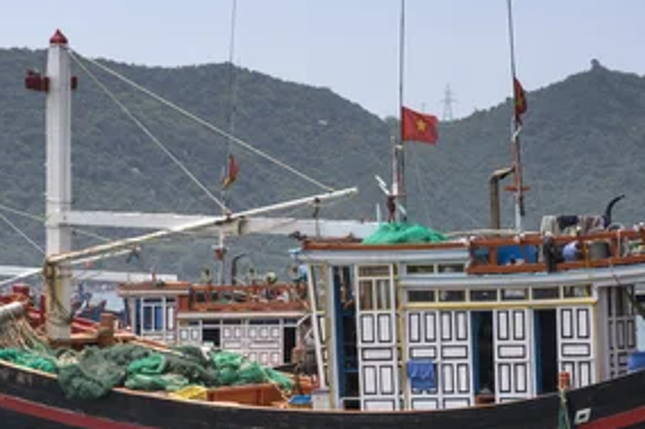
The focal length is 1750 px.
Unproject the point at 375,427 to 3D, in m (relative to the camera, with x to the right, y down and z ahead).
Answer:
(0.73, 2.90, 23.77)

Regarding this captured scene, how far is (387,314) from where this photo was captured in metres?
24.5

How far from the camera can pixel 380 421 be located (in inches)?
932

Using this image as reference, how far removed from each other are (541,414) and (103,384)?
6.80m

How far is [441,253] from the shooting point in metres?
24.2

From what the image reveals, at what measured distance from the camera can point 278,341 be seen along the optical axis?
45087 mm

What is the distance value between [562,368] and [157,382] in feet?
21.4

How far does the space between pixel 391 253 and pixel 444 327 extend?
4.18 ft

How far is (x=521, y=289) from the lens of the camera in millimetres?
23758

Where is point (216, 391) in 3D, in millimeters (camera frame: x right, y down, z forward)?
(-1586, 2665, 26408)

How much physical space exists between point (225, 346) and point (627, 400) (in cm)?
2392

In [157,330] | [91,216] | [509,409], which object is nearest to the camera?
[509,409]

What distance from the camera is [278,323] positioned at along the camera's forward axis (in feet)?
148

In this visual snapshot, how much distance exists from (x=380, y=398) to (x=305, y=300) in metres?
19.5

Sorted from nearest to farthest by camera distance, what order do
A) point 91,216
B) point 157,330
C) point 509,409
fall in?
point 509,409, point 91,216, point 157,330

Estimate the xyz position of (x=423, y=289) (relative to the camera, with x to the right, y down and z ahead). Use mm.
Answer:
(1408, 1045, 24368)

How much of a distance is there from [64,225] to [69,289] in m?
1.21

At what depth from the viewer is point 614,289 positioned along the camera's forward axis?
78.4 ft

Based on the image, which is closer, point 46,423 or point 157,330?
point 46,423

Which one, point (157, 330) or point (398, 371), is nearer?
point (398, 371)

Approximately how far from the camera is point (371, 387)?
24.7m

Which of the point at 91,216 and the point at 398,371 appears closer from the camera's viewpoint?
the point at 398,371

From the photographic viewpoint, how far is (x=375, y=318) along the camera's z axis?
2461 cm
